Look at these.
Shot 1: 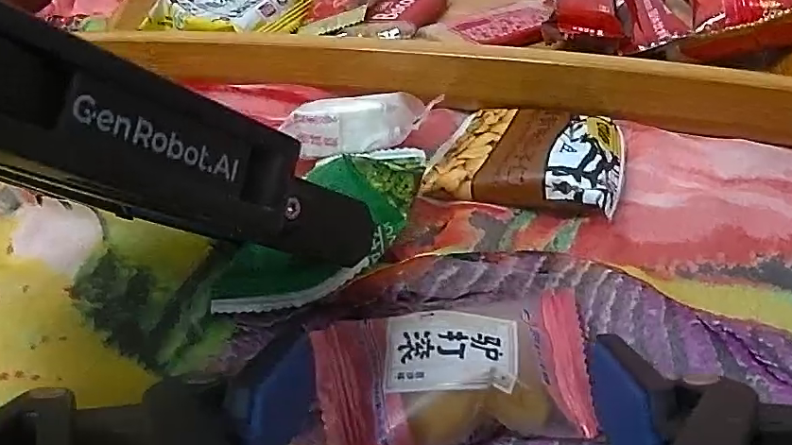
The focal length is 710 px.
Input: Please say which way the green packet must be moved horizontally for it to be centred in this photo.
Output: right
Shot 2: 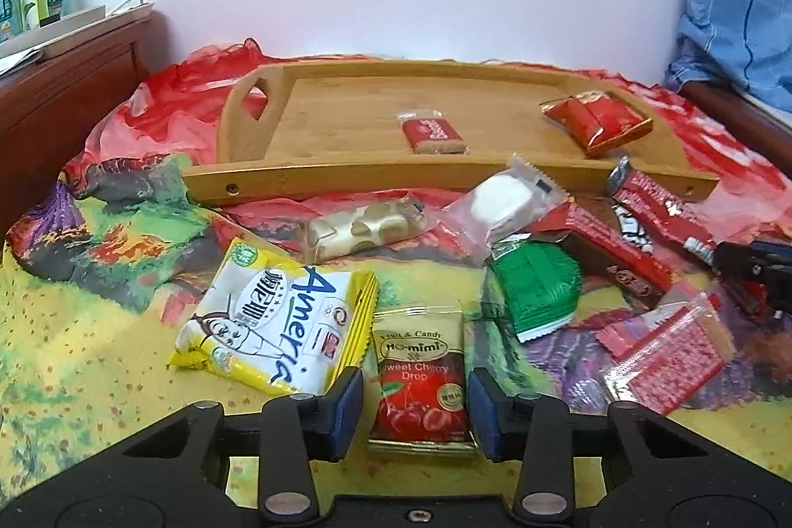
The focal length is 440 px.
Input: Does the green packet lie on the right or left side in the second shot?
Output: right
